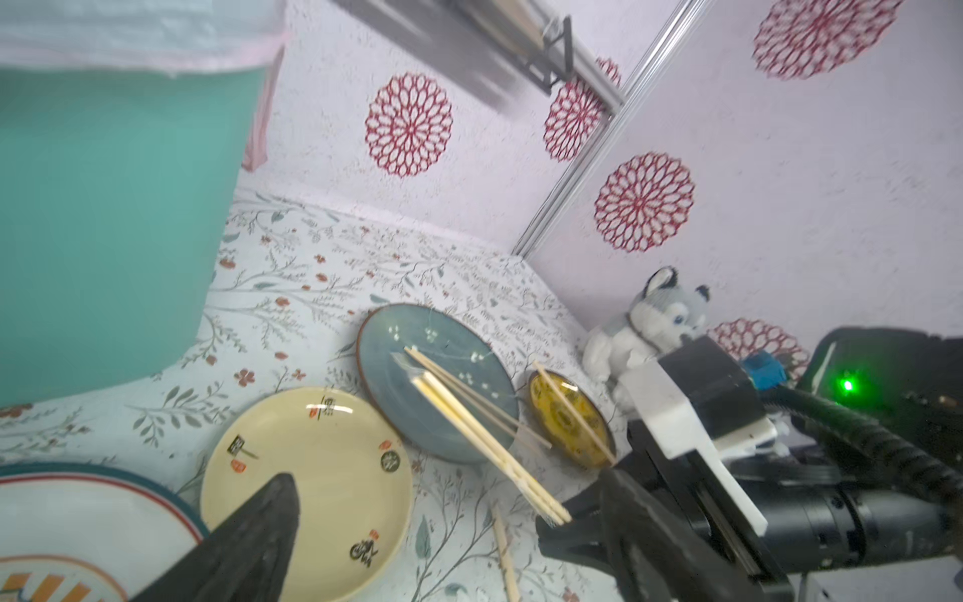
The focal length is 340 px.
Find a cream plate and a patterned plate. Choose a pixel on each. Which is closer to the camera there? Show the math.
Cream plate: at (312, 433), depth ≈ 28.0 cm
Patterned plate: at (399, 327), depth ≈ 41.6 cm
Comparison: 28.0 < 41.6
Closer to the camera: cream plate
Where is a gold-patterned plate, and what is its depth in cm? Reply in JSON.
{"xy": [563, 429], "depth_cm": 47.2}
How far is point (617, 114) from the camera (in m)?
0.802
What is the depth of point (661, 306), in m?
0.566
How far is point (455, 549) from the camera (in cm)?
27.8
